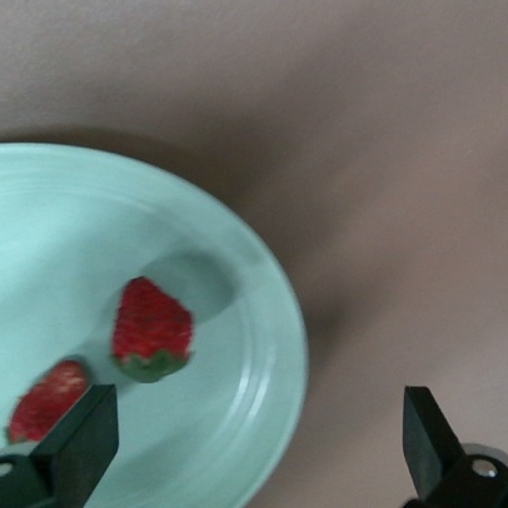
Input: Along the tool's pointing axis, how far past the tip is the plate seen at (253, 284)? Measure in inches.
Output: Something like 1.5 inches.
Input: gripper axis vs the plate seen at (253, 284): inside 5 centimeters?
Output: Yep.
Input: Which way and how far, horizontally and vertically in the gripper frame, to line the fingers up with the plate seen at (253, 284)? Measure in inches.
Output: Move 0.2 inches to the left and 1.2 inches up.
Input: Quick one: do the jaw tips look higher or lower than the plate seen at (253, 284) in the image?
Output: In the image, the jaw tips appear lower than the plate seen at (253, 284).
